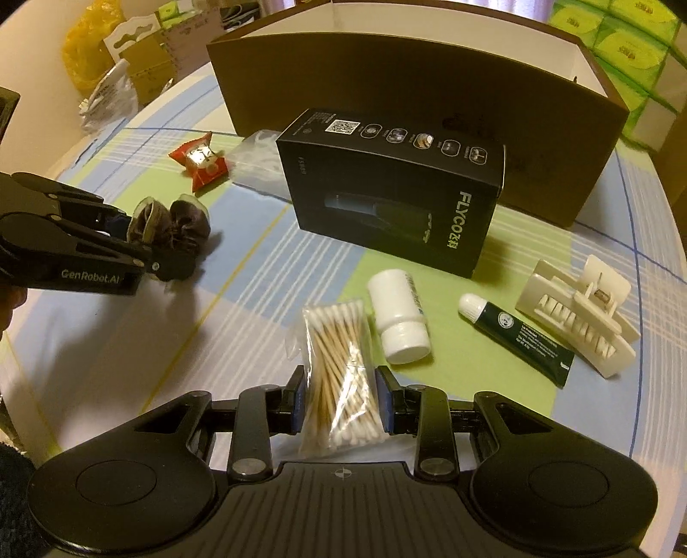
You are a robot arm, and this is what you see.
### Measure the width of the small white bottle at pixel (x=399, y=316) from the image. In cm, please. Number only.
2.5

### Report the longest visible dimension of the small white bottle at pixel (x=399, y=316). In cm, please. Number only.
5.1

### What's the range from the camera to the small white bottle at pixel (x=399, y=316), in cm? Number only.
16.0

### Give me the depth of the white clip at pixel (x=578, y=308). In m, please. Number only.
0.142

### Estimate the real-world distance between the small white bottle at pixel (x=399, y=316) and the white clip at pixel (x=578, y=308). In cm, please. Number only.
10.3

